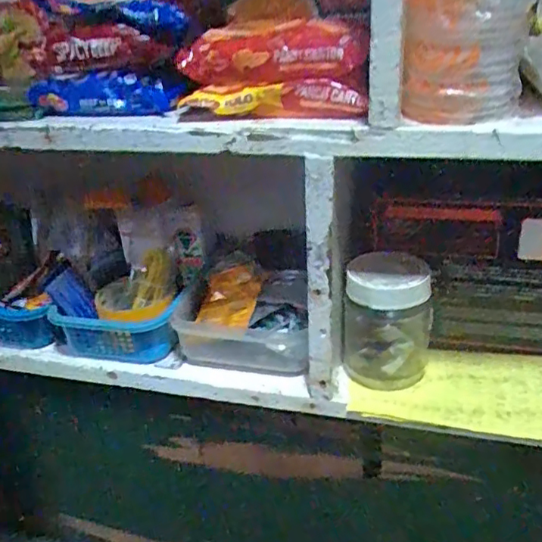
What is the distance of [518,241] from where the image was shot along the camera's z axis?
47.3 cm

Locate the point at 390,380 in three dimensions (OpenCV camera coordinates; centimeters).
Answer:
(10.3, 9.5, 48.6)

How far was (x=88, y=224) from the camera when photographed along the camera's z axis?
637mm

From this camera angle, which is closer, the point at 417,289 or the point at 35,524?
the point at 417,289

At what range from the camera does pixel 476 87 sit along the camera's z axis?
353 mm

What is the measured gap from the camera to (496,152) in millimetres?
350

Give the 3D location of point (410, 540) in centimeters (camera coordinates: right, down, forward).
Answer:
(23.8, 45.9, 95.7)

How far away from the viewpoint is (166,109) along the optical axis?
0.466 metres

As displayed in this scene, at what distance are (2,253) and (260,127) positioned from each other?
0.432m

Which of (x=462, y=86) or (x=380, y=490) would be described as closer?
(x=462, y=86)

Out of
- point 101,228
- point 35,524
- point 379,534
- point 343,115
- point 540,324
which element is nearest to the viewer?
point 343,115

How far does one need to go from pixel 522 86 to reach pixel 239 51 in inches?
7.67

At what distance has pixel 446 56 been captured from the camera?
340mm

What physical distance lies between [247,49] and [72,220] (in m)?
0.322

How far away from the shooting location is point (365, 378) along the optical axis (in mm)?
499

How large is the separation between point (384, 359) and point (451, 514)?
0.602 metres

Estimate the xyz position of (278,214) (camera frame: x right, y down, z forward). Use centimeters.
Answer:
(0.8, -6.6, 65.4)

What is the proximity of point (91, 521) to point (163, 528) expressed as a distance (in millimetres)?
159

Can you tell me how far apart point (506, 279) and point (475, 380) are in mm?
92

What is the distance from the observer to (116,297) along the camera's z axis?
23.52 inches

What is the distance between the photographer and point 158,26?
0.399m

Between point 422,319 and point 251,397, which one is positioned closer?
point 422,319

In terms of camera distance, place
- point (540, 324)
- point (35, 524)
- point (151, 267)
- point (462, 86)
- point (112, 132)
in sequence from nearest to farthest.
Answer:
point (462, 86) < point (112, 132) < point (540, 324) < point (151, 267) < point (35, 524)
